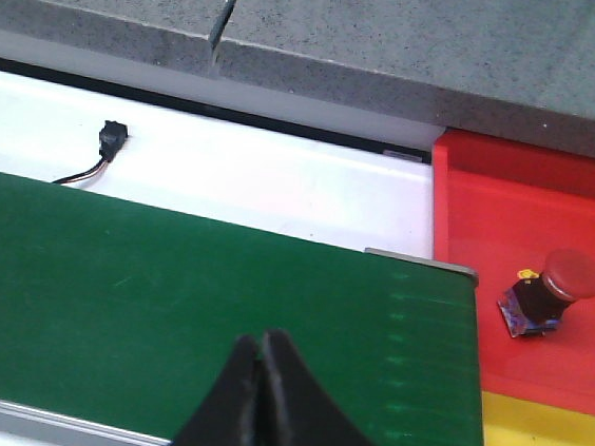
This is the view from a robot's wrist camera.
Q1. Placing a thin print of this photo face up on a lightbox and looking down, which side would the red button near [570, 270] appear on: left or right?
A1. Right.

Q2. Suppose another picture is butted against this photo's right edge. Is the red tray near [514, 201] nearer that shared border than the opposite edge?
A2. Yes.

